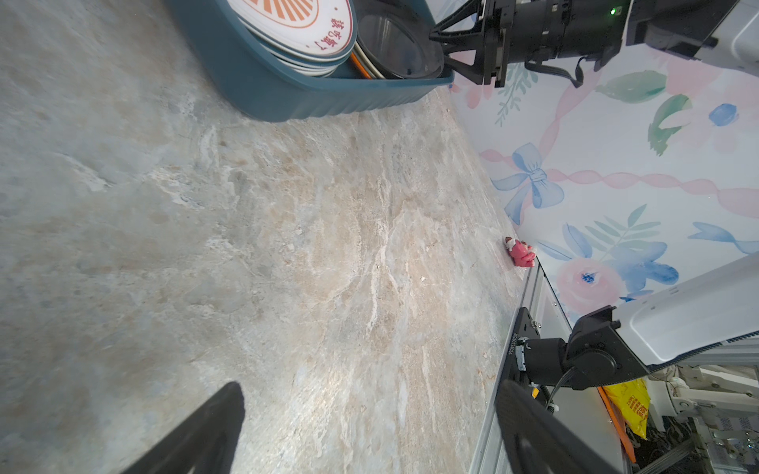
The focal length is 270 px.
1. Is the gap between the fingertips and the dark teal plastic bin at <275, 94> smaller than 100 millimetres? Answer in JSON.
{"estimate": false}
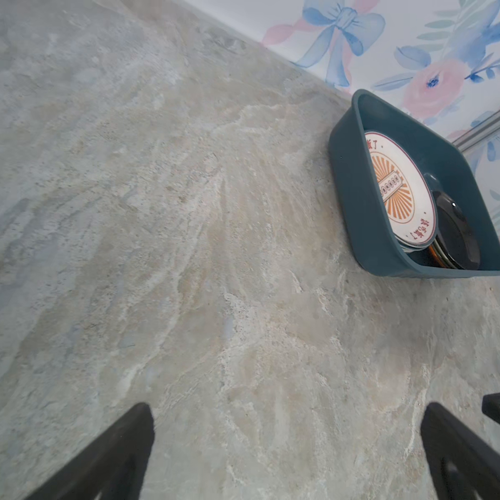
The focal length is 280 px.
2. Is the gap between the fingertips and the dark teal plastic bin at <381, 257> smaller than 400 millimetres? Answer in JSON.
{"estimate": true}
